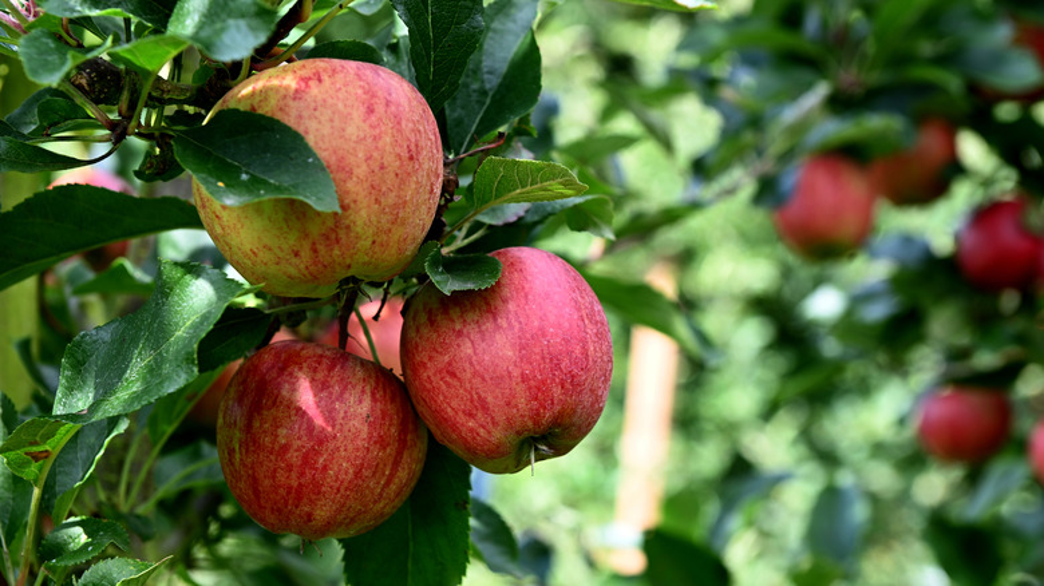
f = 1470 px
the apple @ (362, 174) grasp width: 7.9 centimeters
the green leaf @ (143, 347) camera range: 46.4 centimeters
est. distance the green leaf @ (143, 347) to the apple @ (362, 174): 8.8 centimeters
